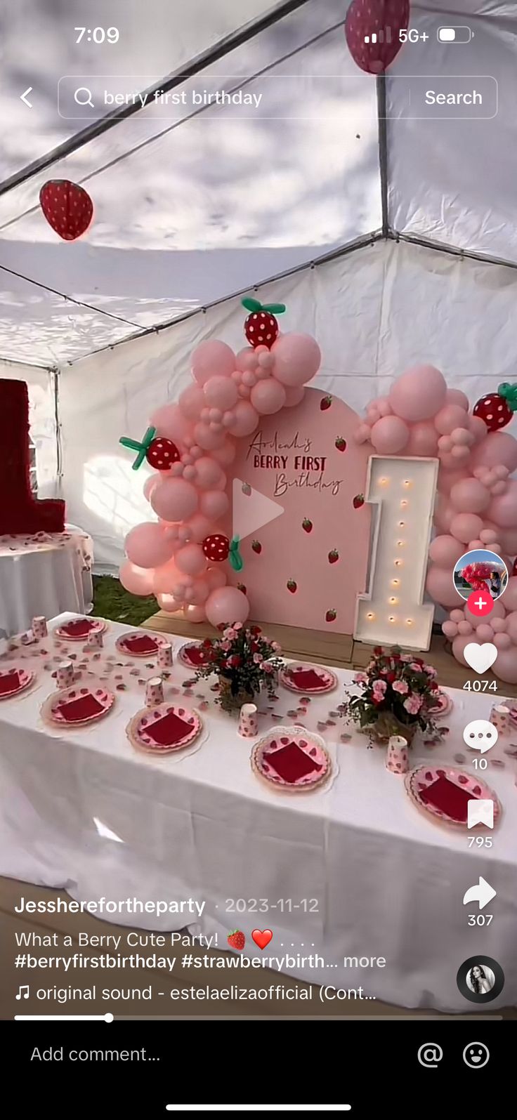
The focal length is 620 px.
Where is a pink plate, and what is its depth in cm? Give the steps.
Pixel: (449, 793)
Opposite edges: (404, 779), (500, 807)
Span in the image = sqrt((500 - 404)^2 + (807 - 779)^2) = 100 px
Actual span ≈ 28.9 cm
Depth = focal length * actual span / span in the image = 620 * 28.9 / 100 = 179.2 cm
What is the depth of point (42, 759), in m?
2.070
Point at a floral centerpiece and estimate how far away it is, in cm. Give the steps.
Pixel: (394, 696)
Opposite edges: (370, 745), (414, 656)
Span in the image = sqrt((414 - 370)^2 + (745 - 656)^2) = 99 px
Actual span ≈ 31.3 cm
Depth = focal length * actual span / span in the image = 620 * 31.3 / 99 = 196.0 cm
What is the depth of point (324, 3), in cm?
196.1
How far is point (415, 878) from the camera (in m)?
1.684
